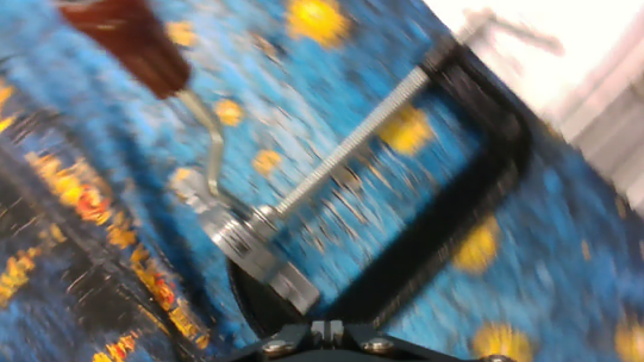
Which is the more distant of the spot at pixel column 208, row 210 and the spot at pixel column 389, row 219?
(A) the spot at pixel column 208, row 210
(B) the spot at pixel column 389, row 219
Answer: B
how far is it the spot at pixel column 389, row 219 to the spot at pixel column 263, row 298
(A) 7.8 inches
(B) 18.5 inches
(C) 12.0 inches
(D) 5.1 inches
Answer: D
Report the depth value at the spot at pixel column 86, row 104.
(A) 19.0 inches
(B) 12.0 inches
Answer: A
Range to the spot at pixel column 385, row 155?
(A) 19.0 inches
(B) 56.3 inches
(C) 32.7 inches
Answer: A
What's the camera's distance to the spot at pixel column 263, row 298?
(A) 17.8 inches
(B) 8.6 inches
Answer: A
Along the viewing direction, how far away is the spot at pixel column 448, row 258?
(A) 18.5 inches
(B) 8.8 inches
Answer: A
